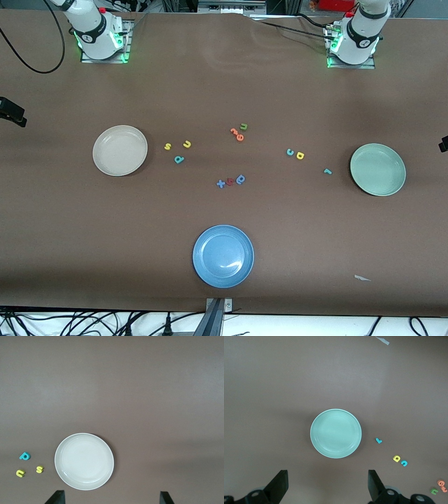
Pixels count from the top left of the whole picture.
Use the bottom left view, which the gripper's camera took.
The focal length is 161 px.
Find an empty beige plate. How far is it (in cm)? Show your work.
Position in the image: (84, 461)
Edge pixels: (54, 461), (114, 461)
Span in pixels = 114 − 54 = 60 px
Physical span ≈ 19.9 cm
Distance from the camera = focal length × physical span ÷ span in pixels = 161 × 19.9 ÷ 60 = 53.4 cm
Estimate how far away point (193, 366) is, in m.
0.500
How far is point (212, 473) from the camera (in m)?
0.554
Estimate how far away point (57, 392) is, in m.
0.520
